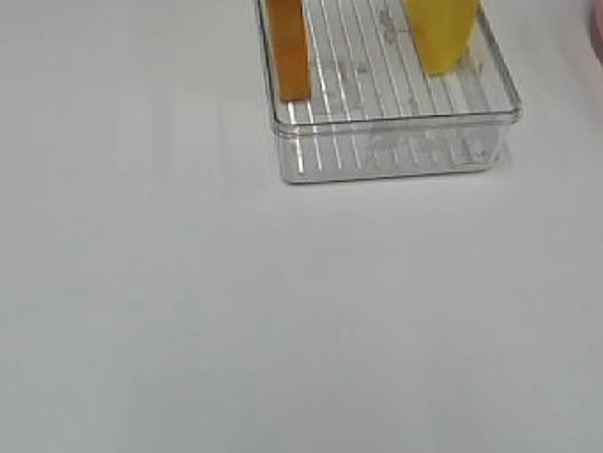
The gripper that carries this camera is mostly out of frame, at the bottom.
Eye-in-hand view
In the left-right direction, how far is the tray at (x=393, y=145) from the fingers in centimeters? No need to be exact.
Close to 5 cm right.
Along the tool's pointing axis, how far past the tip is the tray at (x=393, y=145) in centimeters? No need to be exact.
I'd say 34 cm.
